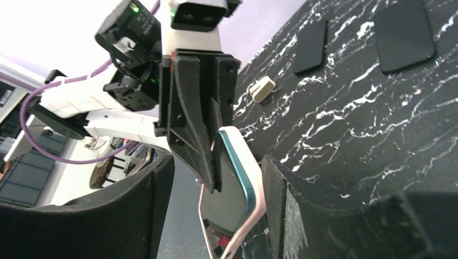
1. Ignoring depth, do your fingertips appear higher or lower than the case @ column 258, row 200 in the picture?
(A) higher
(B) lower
A
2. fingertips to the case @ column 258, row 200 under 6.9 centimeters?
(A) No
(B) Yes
B
